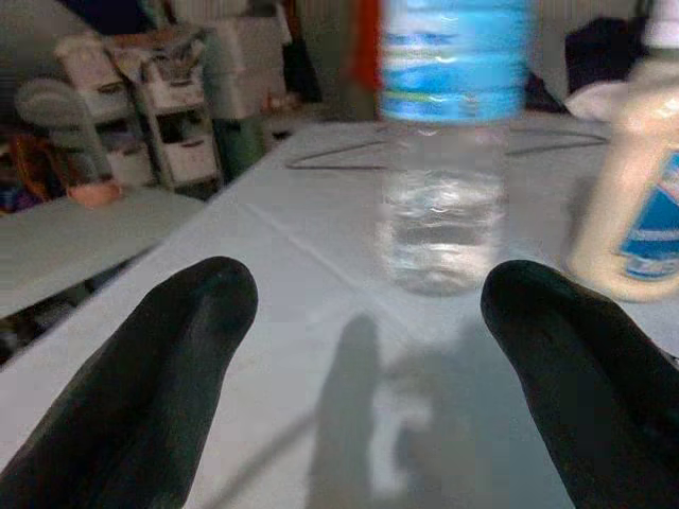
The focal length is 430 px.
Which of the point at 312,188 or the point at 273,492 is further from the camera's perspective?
the point at 312,188

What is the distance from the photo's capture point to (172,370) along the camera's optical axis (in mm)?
64

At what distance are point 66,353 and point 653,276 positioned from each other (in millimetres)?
297

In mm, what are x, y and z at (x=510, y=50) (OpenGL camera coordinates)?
(70, 86, -182)

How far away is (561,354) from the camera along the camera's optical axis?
0.072m

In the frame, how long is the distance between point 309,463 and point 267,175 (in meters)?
0.374

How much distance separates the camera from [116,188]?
3.817 ft

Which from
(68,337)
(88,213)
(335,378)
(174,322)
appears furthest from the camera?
(88,213)

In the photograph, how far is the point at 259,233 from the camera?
33.9 cm

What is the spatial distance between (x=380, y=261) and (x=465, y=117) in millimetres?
117

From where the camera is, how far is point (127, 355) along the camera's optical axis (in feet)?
0.207

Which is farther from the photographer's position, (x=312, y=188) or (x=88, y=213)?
(x=88, y=213)

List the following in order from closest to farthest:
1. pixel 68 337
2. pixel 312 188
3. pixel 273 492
pixel 273 492 < pixel 68 337 < pixel 312 188

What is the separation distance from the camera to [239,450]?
160mm

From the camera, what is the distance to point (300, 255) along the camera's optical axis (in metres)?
0.299

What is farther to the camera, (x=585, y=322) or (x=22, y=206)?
(x=22, y=206)

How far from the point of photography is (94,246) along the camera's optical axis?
2.964ft

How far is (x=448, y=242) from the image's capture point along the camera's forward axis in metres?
0.225

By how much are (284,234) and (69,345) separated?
16.0cm

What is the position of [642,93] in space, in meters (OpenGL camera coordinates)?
(0.129, 0.069, -0.187)

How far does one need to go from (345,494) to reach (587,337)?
0.109m

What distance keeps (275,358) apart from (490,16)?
0.575 feet

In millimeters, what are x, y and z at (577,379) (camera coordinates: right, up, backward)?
(37, -20, -68)
